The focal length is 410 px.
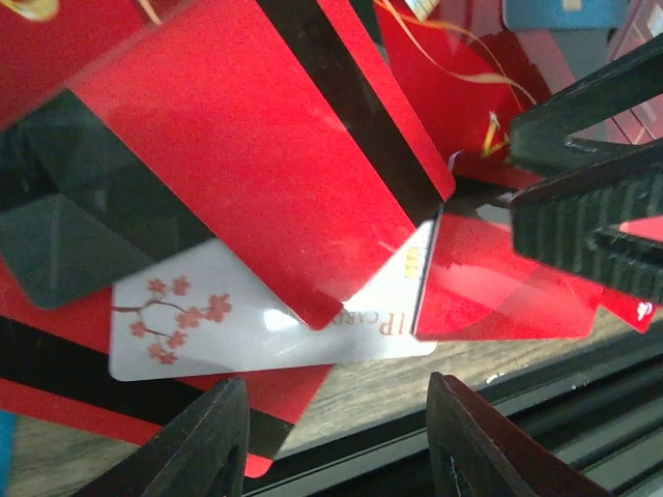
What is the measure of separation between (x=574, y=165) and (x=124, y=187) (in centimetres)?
11.0

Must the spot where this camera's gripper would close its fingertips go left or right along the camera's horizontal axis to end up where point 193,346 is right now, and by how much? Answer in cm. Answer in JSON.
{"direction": "left", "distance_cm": 3.1}

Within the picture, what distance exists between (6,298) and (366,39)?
87mm

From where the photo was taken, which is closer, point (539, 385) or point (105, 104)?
point (105, 104)

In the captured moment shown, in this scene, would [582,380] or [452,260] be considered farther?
[582,380]

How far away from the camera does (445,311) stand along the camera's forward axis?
0.120 m

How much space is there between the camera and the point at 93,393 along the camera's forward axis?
8.1 centimetres

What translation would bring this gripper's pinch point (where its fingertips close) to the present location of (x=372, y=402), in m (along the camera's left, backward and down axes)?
(-0.010, -0.022, 0.009)

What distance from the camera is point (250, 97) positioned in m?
0.081

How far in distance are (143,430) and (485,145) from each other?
0.110m

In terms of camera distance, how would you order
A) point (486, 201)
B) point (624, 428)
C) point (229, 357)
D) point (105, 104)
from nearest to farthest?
point (105, 104) < point (229, 357) < point (486, 201) < point (624, 428)

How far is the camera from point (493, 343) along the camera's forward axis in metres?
0.136

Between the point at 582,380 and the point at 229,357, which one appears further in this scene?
the point at 582,380

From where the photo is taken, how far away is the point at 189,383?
0.294 ft

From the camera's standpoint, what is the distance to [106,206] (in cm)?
7.4

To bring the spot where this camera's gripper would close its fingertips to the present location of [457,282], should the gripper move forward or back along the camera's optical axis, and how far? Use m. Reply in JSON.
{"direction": "forward", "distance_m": 0.024}

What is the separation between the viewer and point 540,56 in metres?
0.114

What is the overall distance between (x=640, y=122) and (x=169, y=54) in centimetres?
15.6

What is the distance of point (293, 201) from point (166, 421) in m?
0.057

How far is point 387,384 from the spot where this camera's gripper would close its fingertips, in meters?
0.028

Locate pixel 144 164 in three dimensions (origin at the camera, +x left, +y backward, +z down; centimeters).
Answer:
(3.6, -7.5, -1.6)

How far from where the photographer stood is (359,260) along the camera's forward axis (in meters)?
0.100

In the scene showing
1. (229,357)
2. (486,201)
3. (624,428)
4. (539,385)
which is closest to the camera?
(229,357)

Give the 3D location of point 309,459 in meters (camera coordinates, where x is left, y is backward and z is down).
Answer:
(0.007, -0.112, 0.058)

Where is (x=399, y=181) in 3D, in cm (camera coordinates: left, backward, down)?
(-1.6, -10.0, -1.7)

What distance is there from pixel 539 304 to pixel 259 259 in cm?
10.0

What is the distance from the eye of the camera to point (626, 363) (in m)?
0.182
